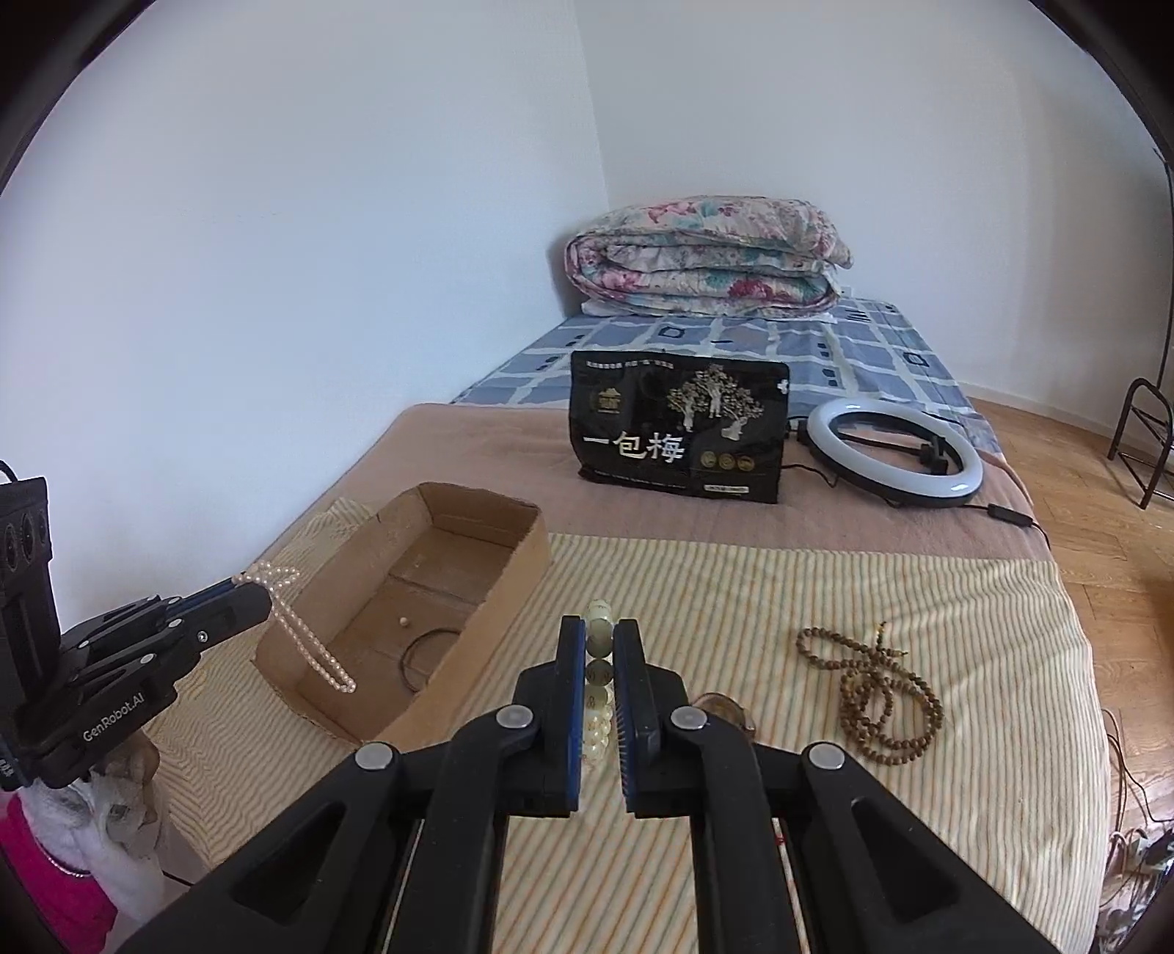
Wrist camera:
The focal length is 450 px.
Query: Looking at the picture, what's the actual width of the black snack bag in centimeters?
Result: 14.7 centimetres
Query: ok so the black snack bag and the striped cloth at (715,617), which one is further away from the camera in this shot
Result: the black snack bag
